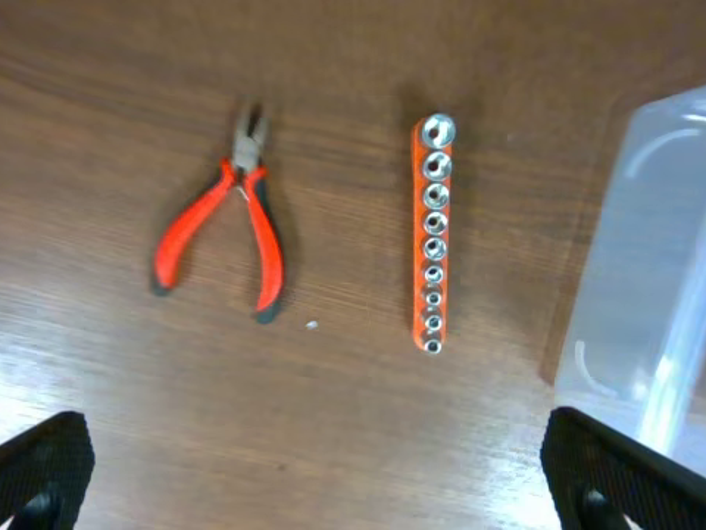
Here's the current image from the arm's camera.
Q1. Is it the case that the surface at (266, 96) lies farther from the camera than the surface at (194, 486)? Reply YES or NO.
A1. NO

Q2. What is the Euclidean distance between the surface at (194, 486) and the surface at (96, 289)? I need it in cm. No need to be exact. Number only.
A2. 13

Q3. What's the distance between the surface at (266, 96) and the surface at (327, 340)? I need it in cm. No need to be exact. Number only.
A3. 13

Q4. please estimate depth for the surface at (355, 133)
I need it in cm. No need to be exact. Number only.
A4. 25

Q5. What distance separates the surface at (53, 305) from the camera? I need it in cm. No need to be exact. Number only.
A5. 26

Q6. So how far away from us is the surface at (327, 340) in this picture? I need it in cm. No need to be exact. Number only.
A6. 27

Q7. please estimate depth for the surface at (66, 390)
I need it in cm. No need to be exact. Number only.
A7. 27

